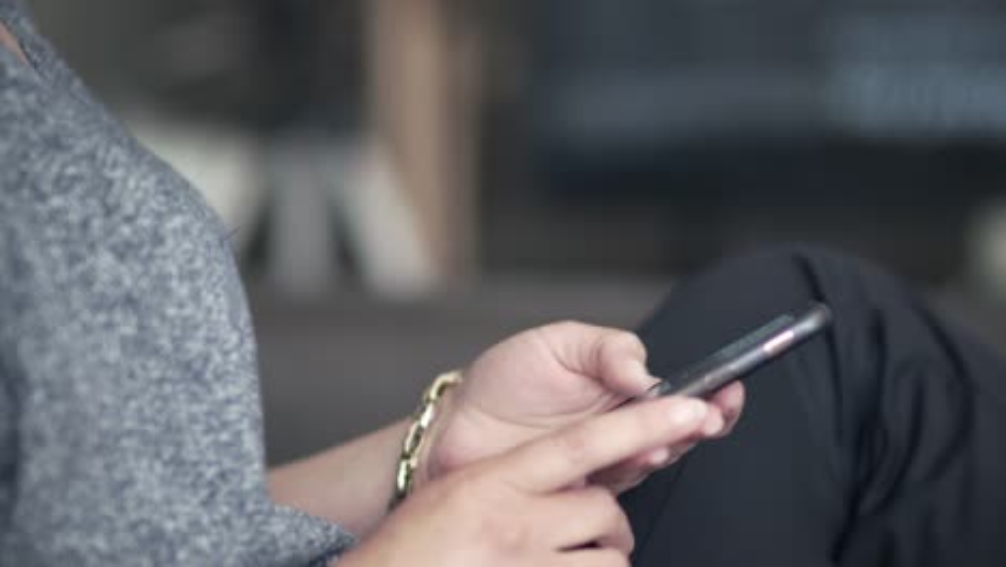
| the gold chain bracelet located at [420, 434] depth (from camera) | 1077 mm. |
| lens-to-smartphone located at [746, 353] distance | 940 mm. |
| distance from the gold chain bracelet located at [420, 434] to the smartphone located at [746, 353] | 194 mm. |
